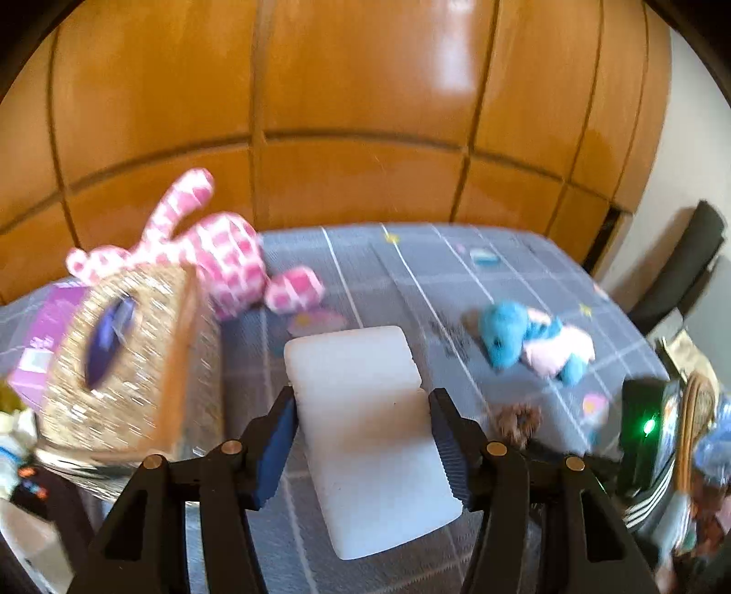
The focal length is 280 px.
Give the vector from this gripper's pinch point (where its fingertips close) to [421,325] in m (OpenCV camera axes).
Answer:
(0.068, -0.028, 0.192)

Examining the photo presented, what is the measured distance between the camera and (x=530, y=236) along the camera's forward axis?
590mm

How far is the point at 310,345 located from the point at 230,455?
6.3 cm

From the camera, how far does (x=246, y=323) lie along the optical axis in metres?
0.289

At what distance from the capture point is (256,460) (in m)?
0.069

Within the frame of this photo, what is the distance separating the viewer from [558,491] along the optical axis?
5.5 cm

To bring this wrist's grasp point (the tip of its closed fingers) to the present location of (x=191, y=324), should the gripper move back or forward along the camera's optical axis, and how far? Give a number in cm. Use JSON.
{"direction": "forward", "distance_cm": 2.5}

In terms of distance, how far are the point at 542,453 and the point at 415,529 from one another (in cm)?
16.1

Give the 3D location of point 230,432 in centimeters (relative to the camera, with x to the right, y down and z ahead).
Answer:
(-10.9, 9.3, 19.9)

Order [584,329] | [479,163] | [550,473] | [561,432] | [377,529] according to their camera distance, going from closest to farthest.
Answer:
[550,473] → [377,529] → [561,432] → [584,329] → [479,163]

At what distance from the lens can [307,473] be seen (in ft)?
0.617

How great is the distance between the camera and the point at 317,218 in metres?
0.475

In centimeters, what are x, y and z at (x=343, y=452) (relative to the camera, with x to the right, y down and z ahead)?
(-0.8, 5.4, 10.4)

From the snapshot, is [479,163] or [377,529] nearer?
[377,529]

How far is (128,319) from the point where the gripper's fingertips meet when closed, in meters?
0.157

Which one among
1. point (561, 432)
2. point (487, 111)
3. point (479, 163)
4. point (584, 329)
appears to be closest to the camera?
point (561, 432)

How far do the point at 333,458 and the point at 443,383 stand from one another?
188 mm

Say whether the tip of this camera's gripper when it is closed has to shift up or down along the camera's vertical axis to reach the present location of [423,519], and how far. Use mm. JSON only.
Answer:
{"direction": "down", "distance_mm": 56}

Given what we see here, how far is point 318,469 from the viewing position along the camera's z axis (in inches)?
4.02

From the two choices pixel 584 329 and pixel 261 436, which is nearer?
pixel 261 436

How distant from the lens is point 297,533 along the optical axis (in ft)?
0.494

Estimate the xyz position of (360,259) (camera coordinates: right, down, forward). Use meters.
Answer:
(-0.004, -0.086, 0.402)

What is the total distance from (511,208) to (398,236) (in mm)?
353

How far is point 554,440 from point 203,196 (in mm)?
446

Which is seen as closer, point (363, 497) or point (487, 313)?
point (363, 497)

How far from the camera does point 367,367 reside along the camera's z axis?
0.404 feet

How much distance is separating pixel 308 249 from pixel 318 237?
37mm
